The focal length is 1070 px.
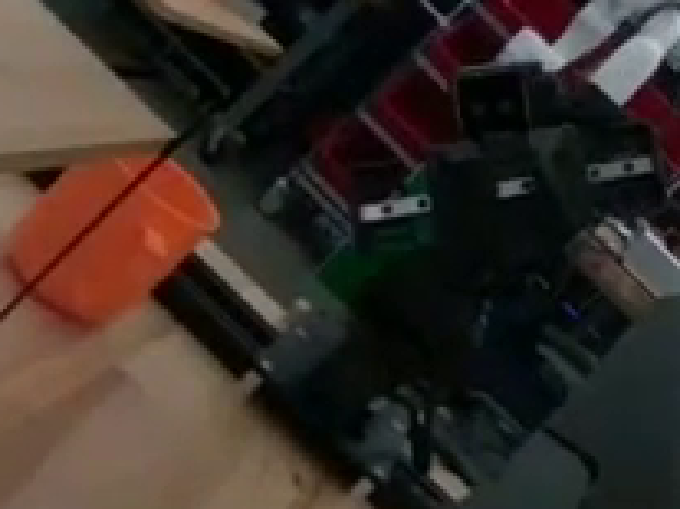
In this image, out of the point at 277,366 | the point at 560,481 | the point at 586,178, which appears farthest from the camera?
the point at 277,366

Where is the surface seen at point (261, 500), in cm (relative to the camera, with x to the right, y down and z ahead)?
(-4.2, 14.5, 67.7)

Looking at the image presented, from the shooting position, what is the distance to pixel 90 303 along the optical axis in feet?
2.234

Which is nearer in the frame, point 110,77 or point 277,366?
point 110,77

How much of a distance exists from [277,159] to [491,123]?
13.310 feet

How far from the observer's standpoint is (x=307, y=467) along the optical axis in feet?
2.491

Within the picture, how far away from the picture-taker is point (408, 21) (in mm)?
4551

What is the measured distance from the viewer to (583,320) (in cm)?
291.0

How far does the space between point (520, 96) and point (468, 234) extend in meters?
0.098

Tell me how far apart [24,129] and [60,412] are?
0.755ft

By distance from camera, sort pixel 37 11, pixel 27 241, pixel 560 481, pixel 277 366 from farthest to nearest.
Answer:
pixel 277 366 > pixel 27 241 > pixel 37 11 > pixel 560 481

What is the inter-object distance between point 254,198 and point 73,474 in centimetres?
384.8

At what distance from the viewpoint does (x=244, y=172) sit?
183.56 inches

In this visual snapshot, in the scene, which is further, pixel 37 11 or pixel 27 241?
pixel 27 241

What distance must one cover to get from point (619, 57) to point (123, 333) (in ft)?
7.551

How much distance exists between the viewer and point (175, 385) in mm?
717

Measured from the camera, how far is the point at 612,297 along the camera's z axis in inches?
104.67

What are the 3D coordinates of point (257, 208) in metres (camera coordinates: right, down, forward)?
(-0.291, -0.182, 4.301)

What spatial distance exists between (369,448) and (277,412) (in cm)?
6.9

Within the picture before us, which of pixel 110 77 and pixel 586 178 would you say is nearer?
pixel 110 77

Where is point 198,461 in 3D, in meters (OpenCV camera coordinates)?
(-0.075, 0.117, 0.662)

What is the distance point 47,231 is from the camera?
0.679 m

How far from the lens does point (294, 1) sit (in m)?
4.560
